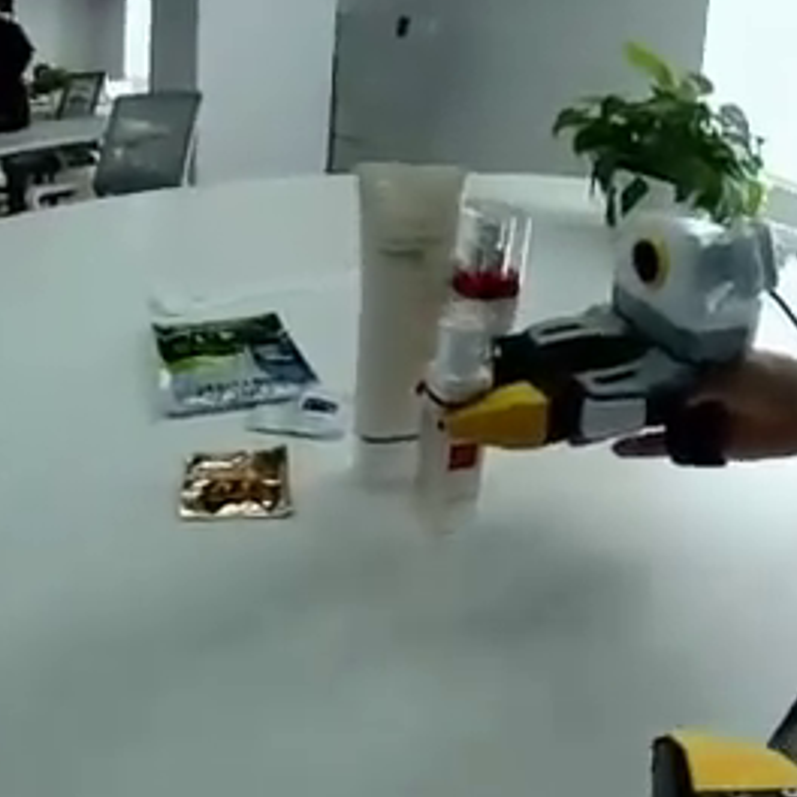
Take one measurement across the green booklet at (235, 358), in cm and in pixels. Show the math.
Physical span ≈ 11.5 cm
Opposite edges: (159, 368), (300, 351)
Apparent span = √((300 − 159)² + (368 − 351)²) = 142 px
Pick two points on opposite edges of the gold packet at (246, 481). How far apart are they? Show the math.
Physical span ≈ 6.4 cm
Opposite edges: (182, 481), (288, 481)
Apparent span = 288 − 182 = 106 px
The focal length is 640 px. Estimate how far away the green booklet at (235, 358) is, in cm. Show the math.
Distance from the camera = focal length × physical span ÷ apparent span = 640 × 11.5 ÷ 142 = 51.8 cm
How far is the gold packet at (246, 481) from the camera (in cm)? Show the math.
Distance from the camera = focal length × physical span ÷ apparent span = 640 × 6.4 ÷ 106 = 38.6 cm
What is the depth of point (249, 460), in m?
0.396
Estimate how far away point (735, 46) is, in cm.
167.6
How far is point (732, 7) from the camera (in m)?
1.597
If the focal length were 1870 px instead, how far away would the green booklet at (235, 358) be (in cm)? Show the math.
Distance from the camera = focal length × physical span ÷ apparent span = 1870 × 11.5 ÷ 142 = 151.4 cm
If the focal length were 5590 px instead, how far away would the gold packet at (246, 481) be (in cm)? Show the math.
Distance from the camera = focal length × physical span ÷ apparent span = 5590 × 6.4 ÷ 106 = 337.5 cm
